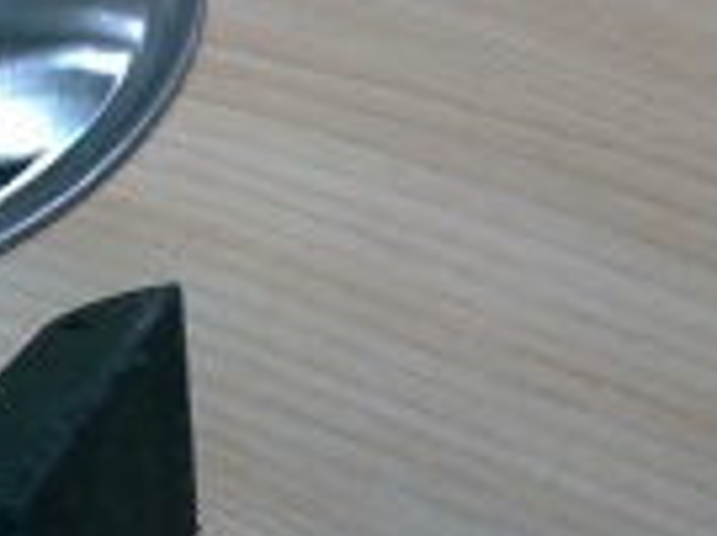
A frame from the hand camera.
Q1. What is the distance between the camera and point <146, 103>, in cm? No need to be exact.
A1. ~22 centimetres

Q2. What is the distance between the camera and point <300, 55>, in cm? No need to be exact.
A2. ~23 centimetres

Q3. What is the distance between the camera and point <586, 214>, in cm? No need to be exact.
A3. ~20 centimetres

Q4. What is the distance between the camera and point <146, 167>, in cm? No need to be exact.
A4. ~22 centimetres

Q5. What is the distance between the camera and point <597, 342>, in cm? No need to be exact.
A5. ~19 centimetres

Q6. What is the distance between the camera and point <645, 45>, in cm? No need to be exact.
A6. ~23 centimetres

